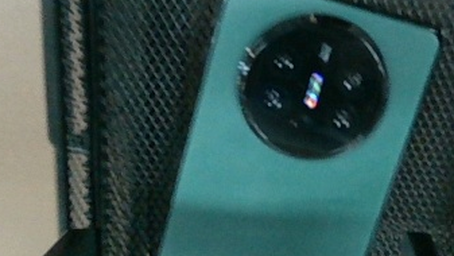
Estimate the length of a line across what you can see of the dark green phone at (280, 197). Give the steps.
Real size ~ 7.0 cm
Edges: (179, 172), (376, 221)
Size in the image = sqrt((376 - 179)**2 + (221 - 172)**2) = 203 px
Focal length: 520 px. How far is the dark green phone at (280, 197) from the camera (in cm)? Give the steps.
Depth = focal length * real size / size in the image = 520 * 7.0 / 203 = 17.9 cm
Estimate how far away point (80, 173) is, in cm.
17.4
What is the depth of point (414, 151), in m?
0.222
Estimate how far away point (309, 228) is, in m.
0.180
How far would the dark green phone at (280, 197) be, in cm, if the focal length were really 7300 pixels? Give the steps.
Depth = focal length * real size / size in the image = 7300 * 7.0 / 203 = 251.7 cm
